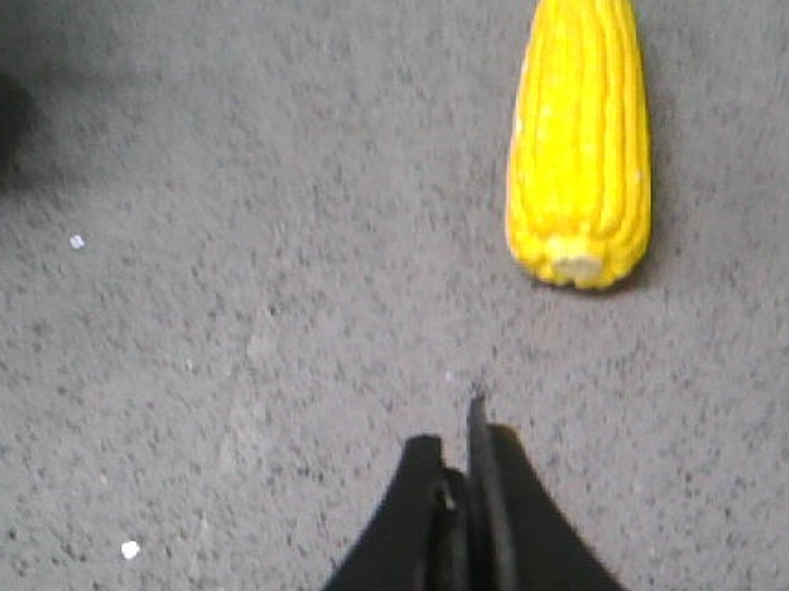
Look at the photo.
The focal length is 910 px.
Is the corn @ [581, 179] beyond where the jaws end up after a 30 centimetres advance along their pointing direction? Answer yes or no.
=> no
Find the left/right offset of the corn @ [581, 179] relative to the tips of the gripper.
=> right by 4.2 centimetres
